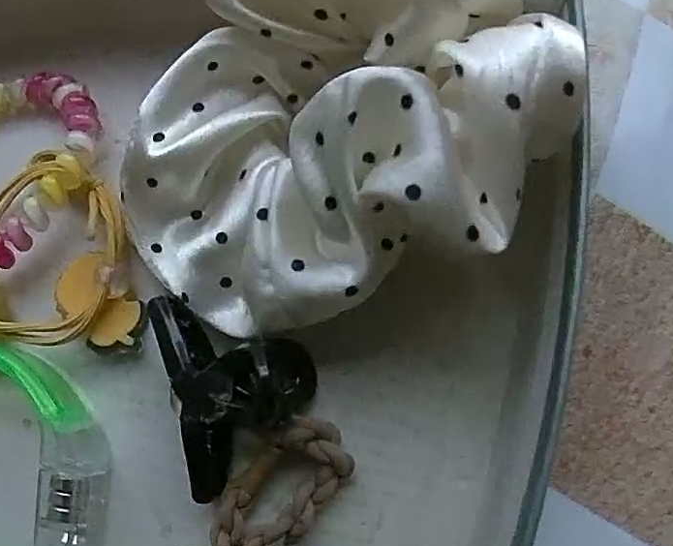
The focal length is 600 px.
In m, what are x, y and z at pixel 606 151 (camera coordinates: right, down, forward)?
(0.068, -0.033, 0.137)

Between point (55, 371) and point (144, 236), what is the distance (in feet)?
0.130

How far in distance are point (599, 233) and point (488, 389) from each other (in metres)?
0.047

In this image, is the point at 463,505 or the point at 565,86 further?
the point at 463,505

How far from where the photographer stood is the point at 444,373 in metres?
0.125

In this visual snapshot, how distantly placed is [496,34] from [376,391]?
2.98 inches

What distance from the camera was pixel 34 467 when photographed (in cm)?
12.6

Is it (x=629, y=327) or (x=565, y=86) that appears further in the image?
(x=629, y=327)

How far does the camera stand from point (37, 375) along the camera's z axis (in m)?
0.121

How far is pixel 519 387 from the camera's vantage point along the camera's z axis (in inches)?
4.80

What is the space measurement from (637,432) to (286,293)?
0.280ft

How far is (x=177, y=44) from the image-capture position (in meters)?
0.146

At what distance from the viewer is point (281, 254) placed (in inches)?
4.33

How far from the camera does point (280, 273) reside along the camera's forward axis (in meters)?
0.110

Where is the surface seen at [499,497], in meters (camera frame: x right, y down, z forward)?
(0.036, 0.045, 0.117)

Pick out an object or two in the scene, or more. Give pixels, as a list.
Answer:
- tan braided cord bracelet (271, 478)

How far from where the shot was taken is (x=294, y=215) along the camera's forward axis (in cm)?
10.9

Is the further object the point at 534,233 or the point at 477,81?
the point at 534,233
